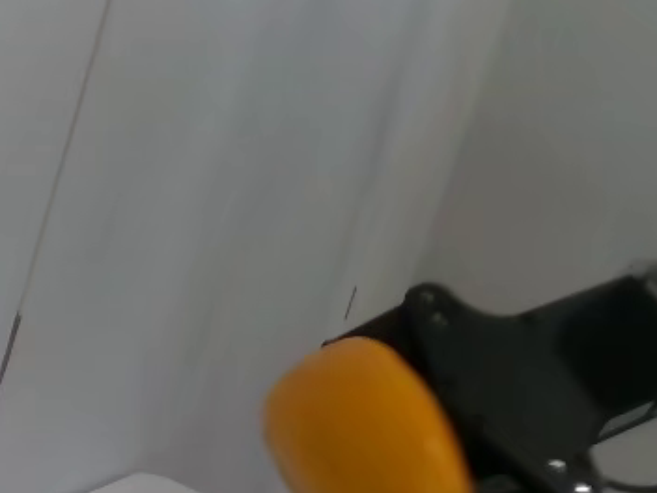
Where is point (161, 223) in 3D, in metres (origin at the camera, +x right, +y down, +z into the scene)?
(-0.109, -0.015, 0.736)

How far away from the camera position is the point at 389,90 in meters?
1.117

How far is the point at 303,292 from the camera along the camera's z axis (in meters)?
1.092

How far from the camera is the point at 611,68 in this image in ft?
4.957

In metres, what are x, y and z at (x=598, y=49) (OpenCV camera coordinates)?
(0.345, -0.253, 1.514)

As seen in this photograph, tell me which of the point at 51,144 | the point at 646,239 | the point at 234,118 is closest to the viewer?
the point at 51,144

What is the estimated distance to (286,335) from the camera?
1.089 metres

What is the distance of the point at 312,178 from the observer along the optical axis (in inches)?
39.13

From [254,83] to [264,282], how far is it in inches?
8.83

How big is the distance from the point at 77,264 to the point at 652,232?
1020 millimetres

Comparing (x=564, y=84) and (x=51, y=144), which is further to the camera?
(x=564, y=84)

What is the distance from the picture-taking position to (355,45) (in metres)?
0.976

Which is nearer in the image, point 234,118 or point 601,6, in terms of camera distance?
point 234,118

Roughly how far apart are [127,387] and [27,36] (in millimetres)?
322

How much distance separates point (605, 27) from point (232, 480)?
79.4 cm

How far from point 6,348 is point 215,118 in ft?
0.751

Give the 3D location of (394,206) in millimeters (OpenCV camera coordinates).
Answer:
(75, -46, 1310)

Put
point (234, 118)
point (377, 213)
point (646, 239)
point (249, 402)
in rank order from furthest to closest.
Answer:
point (646, 239), point (377, 213), point (249, 402), point (234, 118)

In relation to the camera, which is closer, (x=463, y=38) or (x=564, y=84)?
(x=463, y=38)

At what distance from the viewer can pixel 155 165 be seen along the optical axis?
0.697 metres

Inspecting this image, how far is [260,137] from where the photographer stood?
0.845 metres

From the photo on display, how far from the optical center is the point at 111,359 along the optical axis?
737 mm

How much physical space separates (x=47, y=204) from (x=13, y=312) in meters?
0.062
